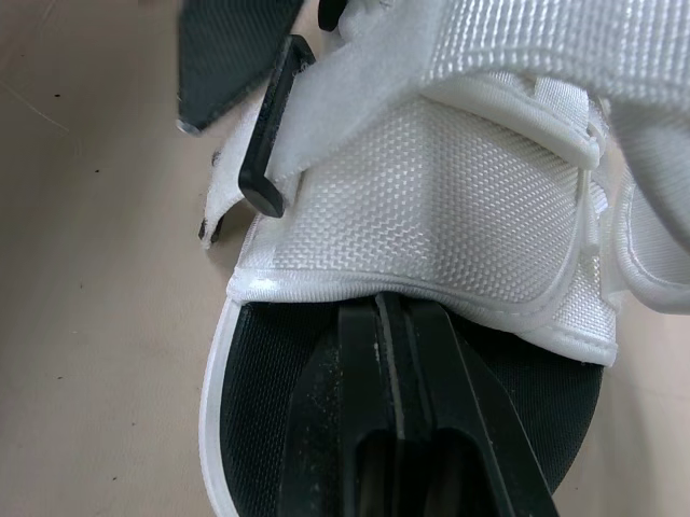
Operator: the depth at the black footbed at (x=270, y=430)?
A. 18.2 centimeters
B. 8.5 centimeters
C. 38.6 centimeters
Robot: B
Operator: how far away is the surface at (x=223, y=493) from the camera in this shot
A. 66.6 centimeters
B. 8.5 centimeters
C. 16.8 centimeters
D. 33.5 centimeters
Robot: B
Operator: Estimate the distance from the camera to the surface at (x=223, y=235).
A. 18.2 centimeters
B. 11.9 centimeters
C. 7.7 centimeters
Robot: B
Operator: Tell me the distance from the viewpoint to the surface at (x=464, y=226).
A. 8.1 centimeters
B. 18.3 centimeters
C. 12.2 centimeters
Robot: A
